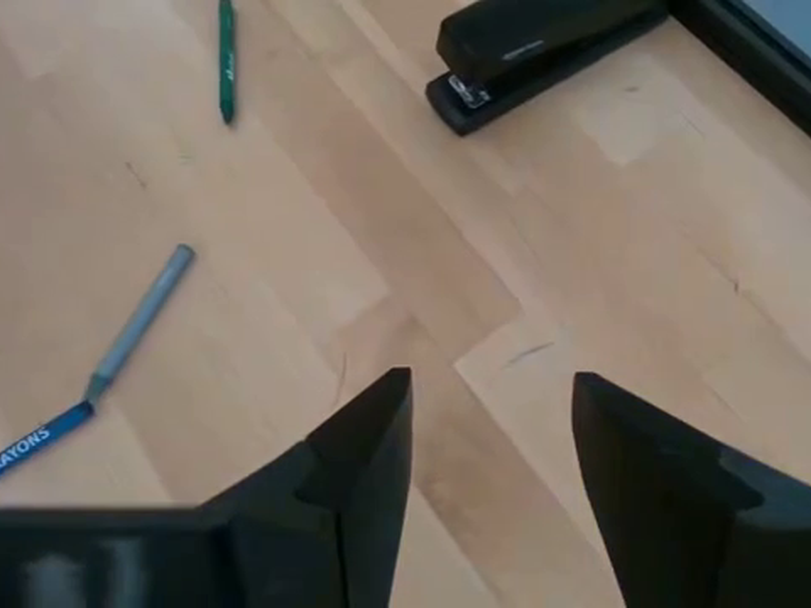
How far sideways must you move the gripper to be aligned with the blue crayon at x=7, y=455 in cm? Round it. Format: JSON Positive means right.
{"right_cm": -21}
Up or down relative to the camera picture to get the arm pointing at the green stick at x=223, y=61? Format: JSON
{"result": "up"}
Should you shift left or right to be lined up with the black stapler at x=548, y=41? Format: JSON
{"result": "right"}
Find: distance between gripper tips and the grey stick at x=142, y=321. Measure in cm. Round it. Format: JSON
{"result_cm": 22}
